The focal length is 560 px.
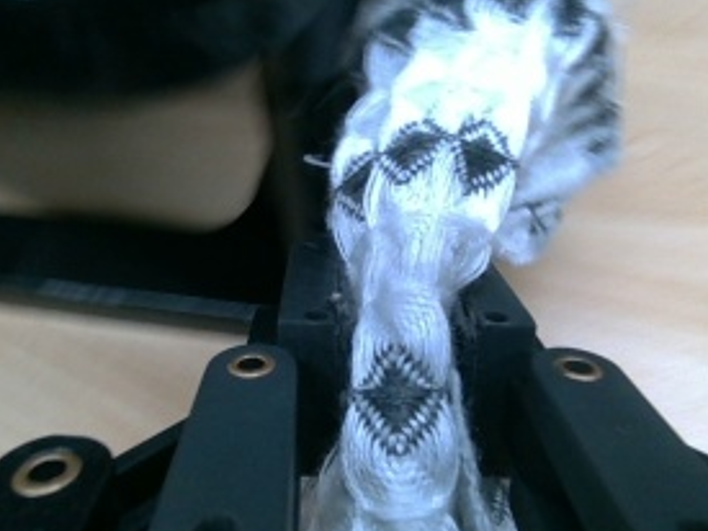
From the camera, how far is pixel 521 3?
9.1 cm

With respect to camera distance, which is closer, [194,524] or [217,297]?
[194,524]

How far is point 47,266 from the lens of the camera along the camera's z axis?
16.4cm

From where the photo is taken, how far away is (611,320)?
0.150 metres

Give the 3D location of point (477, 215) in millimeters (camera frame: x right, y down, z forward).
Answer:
(17, -7, 80)

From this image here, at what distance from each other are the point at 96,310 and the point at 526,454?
0.415ft

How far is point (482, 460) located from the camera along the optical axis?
82mm

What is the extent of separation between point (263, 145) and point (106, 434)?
10.7 cm

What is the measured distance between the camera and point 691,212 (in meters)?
0.172

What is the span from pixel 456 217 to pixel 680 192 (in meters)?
0.132

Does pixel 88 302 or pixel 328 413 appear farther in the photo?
pixel 88 302

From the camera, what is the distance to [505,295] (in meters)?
0.085

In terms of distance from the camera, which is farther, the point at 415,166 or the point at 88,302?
the point at 88,302

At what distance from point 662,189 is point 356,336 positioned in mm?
142

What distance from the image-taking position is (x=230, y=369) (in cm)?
7.2

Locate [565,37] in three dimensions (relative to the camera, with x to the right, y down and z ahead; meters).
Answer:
(0.034, -0.037, 0.090)

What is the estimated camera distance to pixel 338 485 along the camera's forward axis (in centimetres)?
7.4
